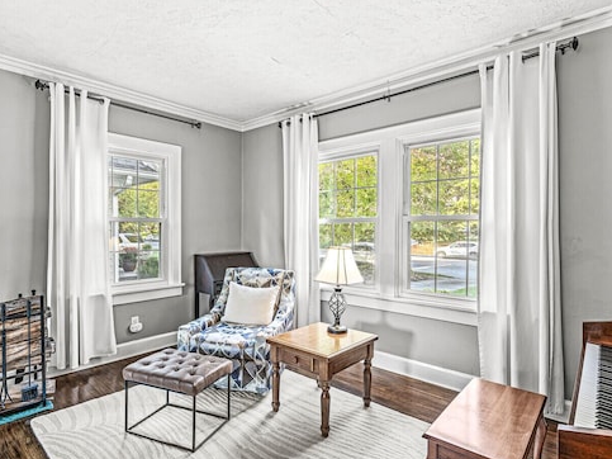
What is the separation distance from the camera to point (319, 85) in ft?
11.9

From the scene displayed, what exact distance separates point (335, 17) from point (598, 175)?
1940 mm

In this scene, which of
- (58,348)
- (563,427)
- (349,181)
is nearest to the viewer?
(563,427)

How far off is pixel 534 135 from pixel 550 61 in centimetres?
47

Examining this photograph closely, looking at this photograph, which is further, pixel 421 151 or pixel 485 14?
pixel 421 151

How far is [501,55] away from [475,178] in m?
0.89

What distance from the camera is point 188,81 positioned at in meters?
3.47

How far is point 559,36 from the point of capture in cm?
268

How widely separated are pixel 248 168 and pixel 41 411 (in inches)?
125

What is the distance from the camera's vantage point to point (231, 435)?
2364mm

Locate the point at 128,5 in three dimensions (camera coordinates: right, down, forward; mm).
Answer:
(-1066, -1337, 2307)

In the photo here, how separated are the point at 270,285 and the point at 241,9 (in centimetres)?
219

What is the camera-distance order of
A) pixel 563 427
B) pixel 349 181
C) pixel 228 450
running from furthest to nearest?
pixel 349 181, pixel 228 450, pixel 563 427

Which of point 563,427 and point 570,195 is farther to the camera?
point 570,195

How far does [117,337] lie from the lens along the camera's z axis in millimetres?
3687

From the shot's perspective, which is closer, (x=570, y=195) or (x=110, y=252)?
(x=570, y=195)

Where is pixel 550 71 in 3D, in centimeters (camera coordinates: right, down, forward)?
(160, -103, 264)

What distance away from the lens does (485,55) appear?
2.96 metres

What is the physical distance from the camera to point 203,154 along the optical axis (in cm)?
441

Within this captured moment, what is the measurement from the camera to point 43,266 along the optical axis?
3167 mm

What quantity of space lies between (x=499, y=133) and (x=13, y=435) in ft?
12.4

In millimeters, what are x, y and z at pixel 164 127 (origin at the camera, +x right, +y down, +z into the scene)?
(-1499, -1070, 4048)

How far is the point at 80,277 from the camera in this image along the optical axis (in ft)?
10.7
